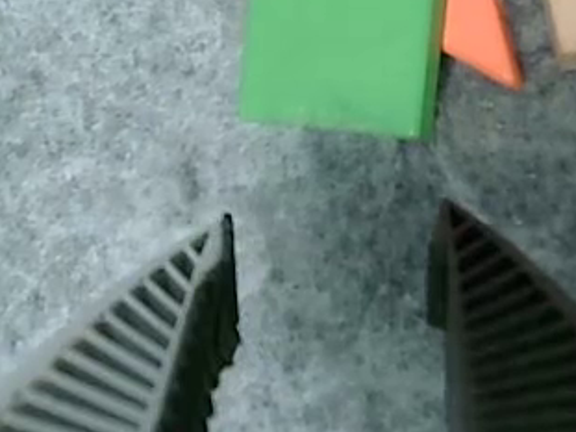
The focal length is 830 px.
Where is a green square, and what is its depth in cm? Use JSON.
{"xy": [347, 2], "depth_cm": 14.4}
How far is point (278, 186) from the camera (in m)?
0.151
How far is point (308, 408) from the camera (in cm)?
14.1
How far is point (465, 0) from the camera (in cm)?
14.5
